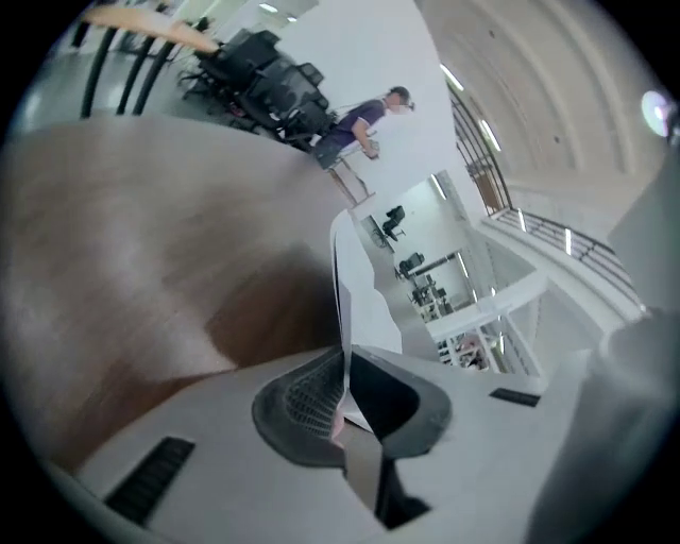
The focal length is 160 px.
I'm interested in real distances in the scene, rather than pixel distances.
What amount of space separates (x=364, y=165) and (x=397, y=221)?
2.794 meters

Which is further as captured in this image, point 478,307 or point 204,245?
point 478,307

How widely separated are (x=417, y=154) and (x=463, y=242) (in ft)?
14.591

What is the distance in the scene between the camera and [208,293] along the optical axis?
0.115 m

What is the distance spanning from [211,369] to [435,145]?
296.7 cm

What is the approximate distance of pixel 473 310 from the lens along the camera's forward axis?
1.858 m

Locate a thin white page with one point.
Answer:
(356, 303)

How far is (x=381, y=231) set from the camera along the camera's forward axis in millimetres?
5159

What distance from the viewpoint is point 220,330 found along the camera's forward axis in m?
0.110

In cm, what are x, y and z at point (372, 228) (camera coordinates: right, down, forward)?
(97.2, -131.7, 490.7)

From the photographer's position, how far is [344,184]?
7.438 feet

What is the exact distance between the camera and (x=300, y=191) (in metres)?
0.341

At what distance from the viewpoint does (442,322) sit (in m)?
2.096

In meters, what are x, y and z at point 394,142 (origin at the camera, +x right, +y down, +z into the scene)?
(0.776, -1.870, 1.911)

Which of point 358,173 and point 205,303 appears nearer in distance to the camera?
point 205,303

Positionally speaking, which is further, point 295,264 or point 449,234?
point 449,234

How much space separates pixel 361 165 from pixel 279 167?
91.96 inches

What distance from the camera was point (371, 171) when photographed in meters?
2.180
